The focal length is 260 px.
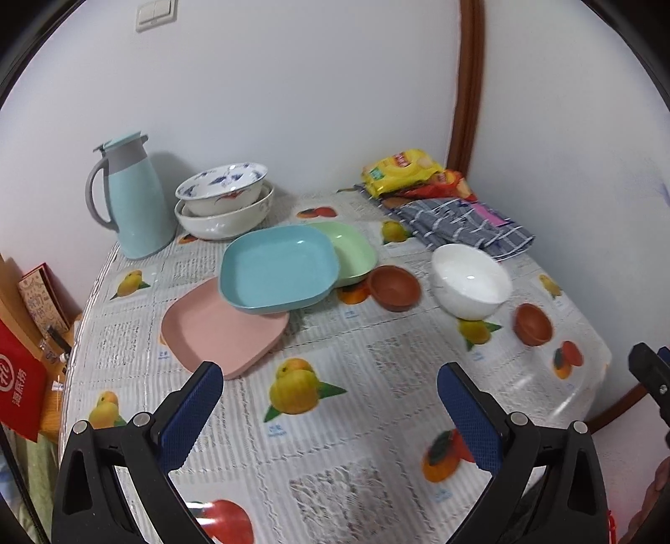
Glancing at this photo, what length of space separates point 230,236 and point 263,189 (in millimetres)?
125

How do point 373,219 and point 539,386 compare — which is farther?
point 373,219

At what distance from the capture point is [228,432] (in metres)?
0.207

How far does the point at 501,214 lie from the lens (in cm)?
49.0

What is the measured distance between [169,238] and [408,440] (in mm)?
523

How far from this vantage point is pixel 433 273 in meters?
0.307

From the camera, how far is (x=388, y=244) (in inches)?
17.35

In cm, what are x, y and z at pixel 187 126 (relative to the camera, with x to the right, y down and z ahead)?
(-30.2, -34.8, 39.7)

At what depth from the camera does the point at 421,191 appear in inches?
21.64

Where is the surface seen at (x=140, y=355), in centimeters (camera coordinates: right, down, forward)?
(-24.2, 8.2, 25.6)

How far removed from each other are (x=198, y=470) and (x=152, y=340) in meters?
0.181

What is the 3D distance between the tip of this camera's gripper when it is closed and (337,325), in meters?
0.180

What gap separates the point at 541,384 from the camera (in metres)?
0.237

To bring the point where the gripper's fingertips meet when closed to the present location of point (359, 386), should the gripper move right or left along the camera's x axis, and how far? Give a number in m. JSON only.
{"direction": "right", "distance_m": 0.030}

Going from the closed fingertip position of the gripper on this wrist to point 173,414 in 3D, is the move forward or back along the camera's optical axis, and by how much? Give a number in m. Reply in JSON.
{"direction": "back", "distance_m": 0.064}

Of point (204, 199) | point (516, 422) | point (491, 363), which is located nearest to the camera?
point (516, 422)

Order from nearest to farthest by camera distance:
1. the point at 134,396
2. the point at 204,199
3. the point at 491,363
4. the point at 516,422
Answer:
the point at 516,422
the point at 134,396
the point at 491,363
the point at 204,199

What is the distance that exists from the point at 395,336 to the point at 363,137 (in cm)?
51.8

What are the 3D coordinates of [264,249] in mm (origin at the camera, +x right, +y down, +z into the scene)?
(-92, -58, 348)

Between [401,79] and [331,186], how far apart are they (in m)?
0.362

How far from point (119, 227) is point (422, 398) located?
0.548 meters

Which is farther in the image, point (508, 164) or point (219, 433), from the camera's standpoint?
point (508, 164)

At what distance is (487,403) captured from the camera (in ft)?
0.242

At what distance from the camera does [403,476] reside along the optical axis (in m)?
0.183

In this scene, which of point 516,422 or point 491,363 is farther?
point 491,363

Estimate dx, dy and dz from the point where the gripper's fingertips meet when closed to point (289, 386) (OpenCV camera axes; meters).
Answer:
(-0.042, 0.063, 0.120)

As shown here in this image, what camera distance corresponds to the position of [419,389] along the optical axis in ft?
0.814
